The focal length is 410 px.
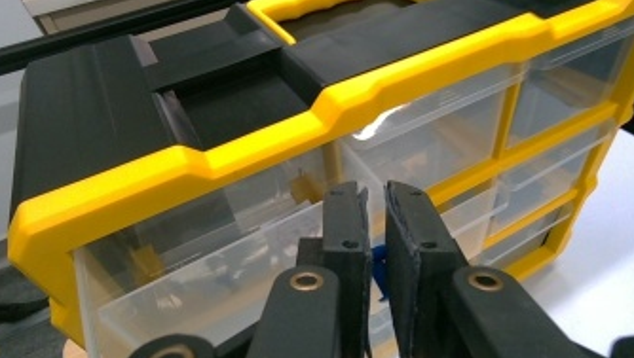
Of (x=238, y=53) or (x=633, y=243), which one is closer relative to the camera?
(x=238, y=53)

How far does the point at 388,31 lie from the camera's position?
0.22 metres

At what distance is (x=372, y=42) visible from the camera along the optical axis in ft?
0.69

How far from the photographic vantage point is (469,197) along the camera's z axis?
0.920ft

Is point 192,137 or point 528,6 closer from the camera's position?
point 192,137

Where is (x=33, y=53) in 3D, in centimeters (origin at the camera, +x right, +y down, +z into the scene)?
(-57.3, -25.3, 85.6)

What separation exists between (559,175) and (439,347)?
0.33 meters

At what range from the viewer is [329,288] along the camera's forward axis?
0.07 meters

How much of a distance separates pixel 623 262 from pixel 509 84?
0.35m

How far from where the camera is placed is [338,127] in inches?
7.14

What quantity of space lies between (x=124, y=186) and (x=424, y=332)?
0.12 meters

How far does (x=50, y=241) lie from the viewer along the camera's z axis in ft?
0.49

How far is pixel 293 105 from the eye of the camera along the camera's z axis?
19.4 centimetres

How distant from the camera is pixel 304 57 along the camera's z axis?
0.21m

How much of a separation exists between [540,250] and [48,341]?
1.34 m

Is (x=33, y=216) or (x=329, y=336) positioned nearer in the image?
(x=329, y=336)

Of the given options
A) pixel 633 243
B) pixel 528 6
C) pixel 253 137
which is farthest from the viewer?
pixel 633 243

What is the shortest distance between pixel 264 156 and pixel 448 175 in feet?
0.47

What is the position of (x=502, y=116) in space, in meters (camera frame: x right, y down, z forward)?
(0.116, -0.039, 0.255)

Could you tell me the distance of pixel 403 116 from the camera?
7.95 inches

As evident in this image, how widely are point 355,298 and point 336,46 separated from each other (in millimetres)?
161

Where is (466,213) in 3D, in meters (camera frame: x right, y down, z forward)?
(0.100, 0.023, 0.272)

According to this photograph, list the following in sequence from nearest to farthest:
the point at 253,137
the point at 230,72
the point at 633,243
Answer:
the point at 253,137
the point at 230,72
the point at 633,243
